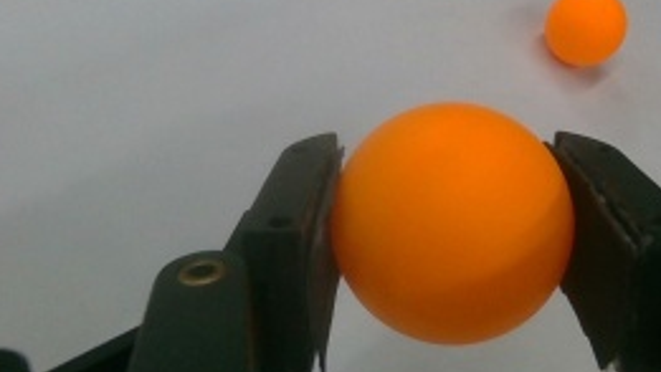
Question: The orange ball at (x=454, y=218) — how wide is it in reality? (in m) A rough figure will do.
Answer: 0.03 metres

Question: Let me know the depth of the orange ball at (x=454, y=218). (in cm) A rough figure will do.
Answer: 7 centimetres

